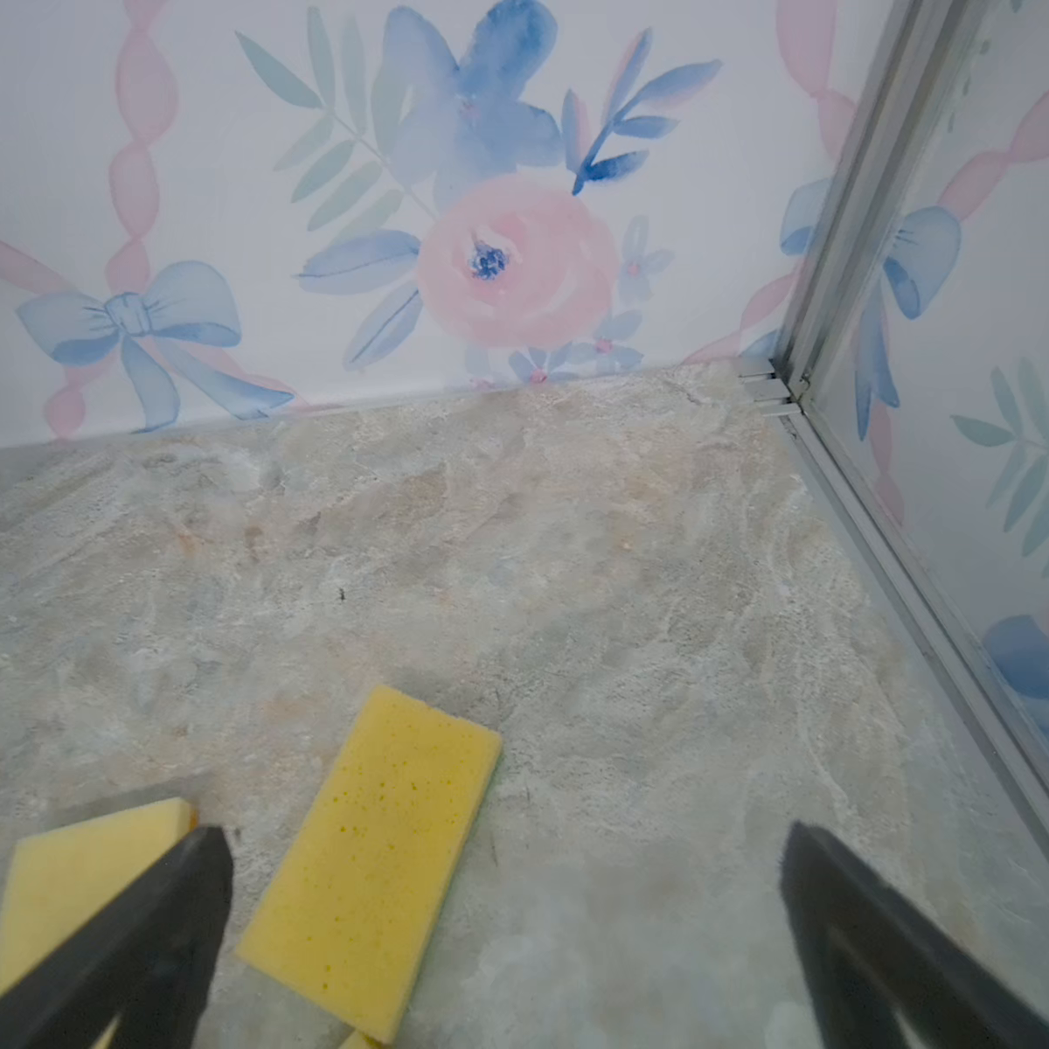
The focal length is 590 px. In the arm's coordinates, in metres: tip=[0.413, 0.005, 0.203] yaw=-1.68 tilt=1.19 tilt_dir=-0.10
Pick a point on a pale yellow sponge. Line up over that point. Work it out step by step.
Pale yellow sponge: pixel (75, 864)
Going straight down, the gripper lands at: (517, 989)
Gap right in the picture: about -0.189 m
Gap up in the picture: about 0.042 m
Picture right, in the arm's axes = (cos(yaw), sin(yaw)) = (cos(-1.68), sin(-1.68)) = (-0.109, -0.994)
Picture up, in the arm's axes = (-sin(yaw), cos(yaw)) = (0.994, -0.109)
Move = gap right * picture right + gap up * picture up = -0.189 * (-0.109, -0.994) + 0.042 * (0.994, -0.109) = (0.062, 0.183) m
Goal = tip + move = (0.413, 0.005) + (0.062, 0.183) = (0.475, 0.188) m
Length of the move = sqrt(0.062^2 + 0.183^2) = 0.193 m
Lined up already (within 0.02 m)? 0.193 >= 0.02, so no
